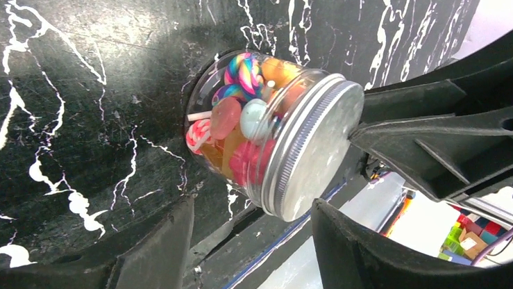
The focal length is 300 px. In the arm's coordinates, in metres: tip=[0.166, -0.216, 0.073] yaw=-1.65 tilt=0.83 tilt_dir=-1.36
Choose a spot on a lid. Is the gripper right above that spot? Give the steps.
Lid: at (313, 144)
Spot straight below the gripper: (246, 200)
Error right in the image ≈ 0.026 m
Error up in the image ≈ 0.030 m
Image right, in the arm's axes = (cos(yaw), sin(yaw)) = (cos(-1.65), sin(-1.65)) = (-0.079, -0.997)
Image up, in the arm's axes = (-sin(yaw), cos(yaw)) = (0.997, -0.079)
Move = error right × image right + error up × image up = 0.026 × (-0.079, -0.997) + 0.030 × (0.997, -0.079) = (0.028, -0.028) m
New position = tip + move = (0.166, -0.216) + (0.028, -0.028) = (0.194, -0.244) m
Length of the move = √(0.028² + (-0.028)²) = 0.040 m
Lined up (within 0.02 m)? 0.040 ≥ 0.02, so no
